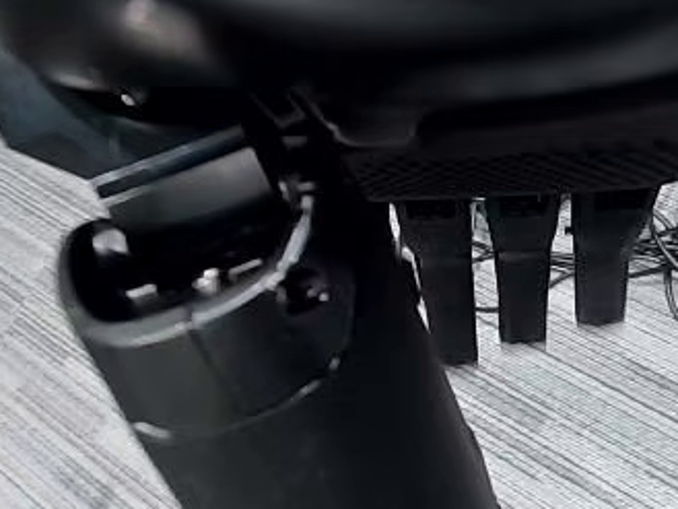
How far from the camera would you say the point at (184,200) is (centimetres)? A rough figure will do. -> Approximately 7 centimetres.
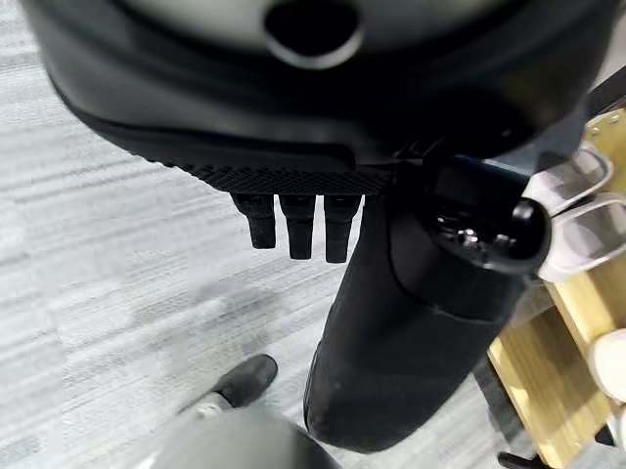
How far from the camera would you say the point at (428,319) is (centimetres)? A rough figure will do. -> Approximately 7 centimetres.
